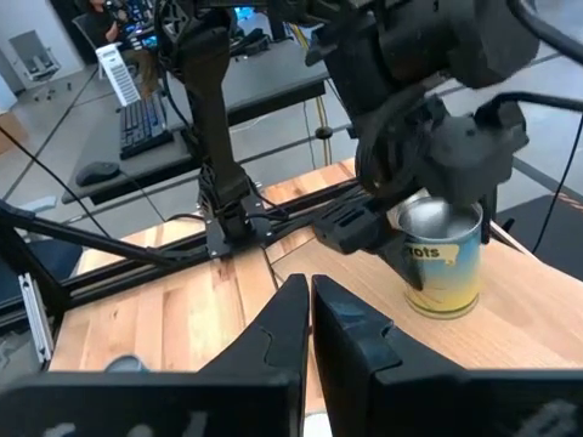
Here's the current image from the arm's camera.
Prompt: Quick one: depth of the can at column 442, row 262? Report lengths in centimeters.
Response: 32.6 centimeters

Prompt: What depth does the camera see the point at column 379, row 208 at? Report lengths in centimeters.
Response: 29.9 centimeters

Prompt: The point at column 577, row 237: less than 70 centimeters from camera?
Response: no

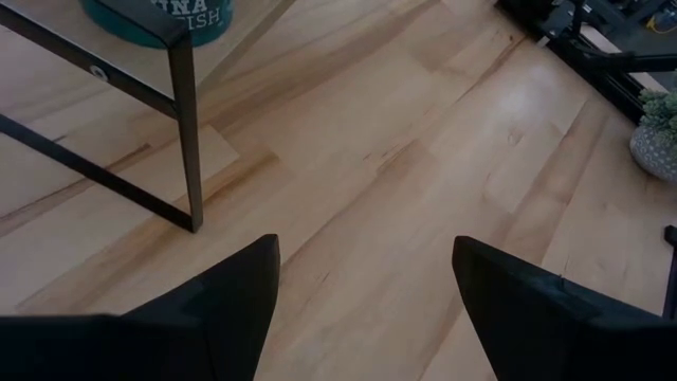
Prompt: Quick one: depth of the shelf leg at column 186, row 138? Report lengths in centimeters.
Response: 15.6 centimeters

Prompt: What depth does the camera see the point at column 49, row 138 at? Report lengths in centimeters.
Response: 25.5 centimeters

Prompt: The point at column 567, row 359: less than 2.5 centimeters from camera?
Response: no

